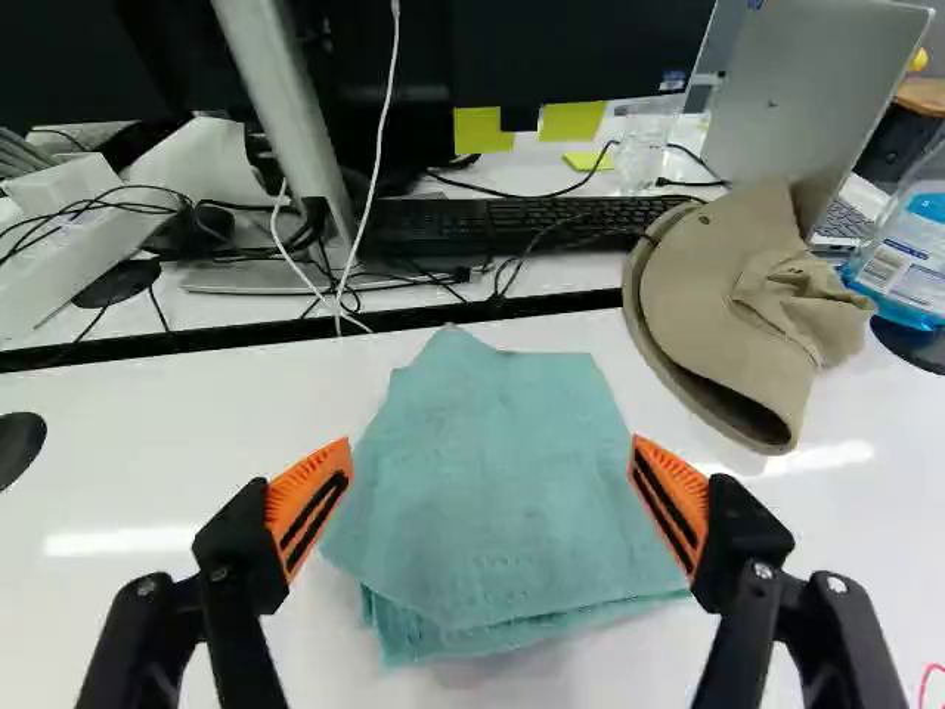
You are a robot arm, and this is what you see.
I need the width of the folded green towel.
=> ~207 mm
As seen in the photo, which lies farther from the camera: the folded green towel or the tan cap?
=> the tan cap
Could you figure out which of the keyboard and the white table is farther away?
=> the keyboard
